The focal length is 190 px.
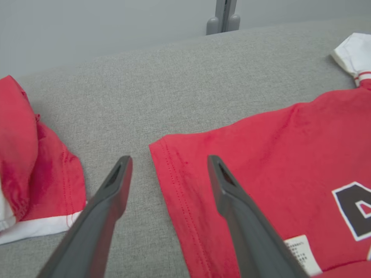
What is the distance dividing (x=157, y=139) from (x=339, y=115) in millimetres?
194

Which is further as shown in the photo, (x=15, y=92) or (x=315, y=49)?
(x=315, y=49)

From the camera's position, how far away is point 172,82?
25.9cm

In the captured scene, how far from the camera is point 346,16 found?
0.693 m

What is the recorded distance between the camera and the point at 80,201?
163 mm

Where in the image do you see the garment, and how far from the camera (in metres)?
[294, 154], 0.189 metres

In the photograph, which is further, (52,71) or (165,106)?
(52,71)

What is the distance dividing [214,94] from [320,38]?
0.226 meters

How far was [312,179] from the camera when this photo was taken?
0.177 meters

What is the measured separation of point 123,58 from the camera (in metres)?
0.310

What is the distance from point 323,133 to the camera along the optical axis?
0.198m

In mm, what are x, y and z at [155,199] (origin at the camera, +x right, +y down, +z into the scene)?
(-27, 55, 173)

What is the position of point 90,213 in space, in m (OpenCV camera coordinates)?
(-0.034, 0.027, 0.068)

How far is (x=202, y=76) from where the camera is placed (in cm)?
26.3

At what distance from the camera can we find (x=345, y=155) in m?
0.186

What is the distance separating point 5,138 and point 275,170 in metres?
0.227

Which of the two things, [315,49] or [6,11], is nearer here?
[315,49]

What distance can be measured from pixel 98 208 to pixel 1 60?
770 mm
